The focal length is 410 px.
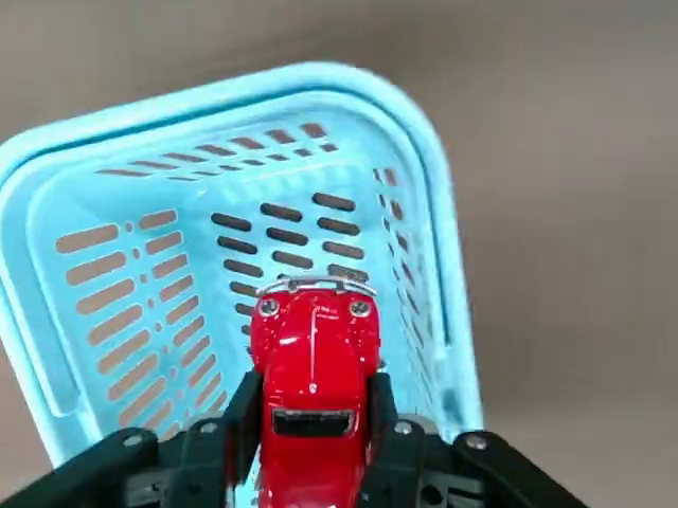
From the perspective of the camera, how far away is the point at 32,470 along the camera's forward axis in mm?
454

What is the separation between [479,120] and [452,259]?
20.0cm

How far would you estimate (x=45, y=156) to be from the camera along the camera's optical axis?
0.631 feet

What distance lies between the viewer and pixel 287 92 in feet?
0.56

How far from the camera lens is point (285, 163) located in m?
0.34

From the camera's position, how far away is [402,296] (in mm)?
328

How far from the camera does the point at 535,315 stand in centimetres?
36.9

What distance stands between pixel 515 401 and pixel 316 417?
1.071 feet

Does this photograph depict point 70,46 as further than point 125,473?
Yes

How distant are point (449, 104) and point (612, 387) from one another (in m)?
0.30

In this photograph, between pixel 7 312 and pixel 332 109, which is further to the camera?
pixel 7 312

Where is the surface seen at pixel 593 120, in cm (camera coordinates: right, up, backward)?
(20.3, 11.2, -32.7)

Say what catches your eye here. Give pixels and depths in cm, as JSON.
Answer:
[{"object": "small glossy red toy car", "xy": [316, 365], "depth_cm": 13.3}]

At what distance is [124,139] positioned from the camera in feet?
0.61

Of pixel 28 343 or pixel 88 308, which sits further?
pixel 88 308

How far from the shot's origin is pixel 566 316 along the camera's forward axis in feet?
1.20

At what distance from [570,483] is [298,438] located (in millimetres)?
406

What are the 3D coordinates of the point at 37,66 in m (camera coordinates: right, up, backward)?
(-0.262, 0.167, -0.352)
